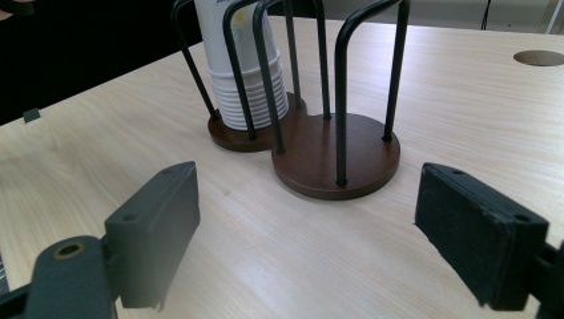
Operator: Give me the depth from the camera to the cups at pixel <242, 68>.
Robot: about 248 mm
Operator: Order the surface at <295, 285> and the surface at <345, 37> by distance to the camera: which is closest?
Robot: the surface at <345, 37>
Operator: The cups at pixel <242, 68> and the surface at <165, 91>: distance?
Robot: about 231 mm
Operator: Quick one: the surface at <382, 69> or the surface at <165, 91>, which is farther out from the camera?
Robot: the surface at <165, 91>
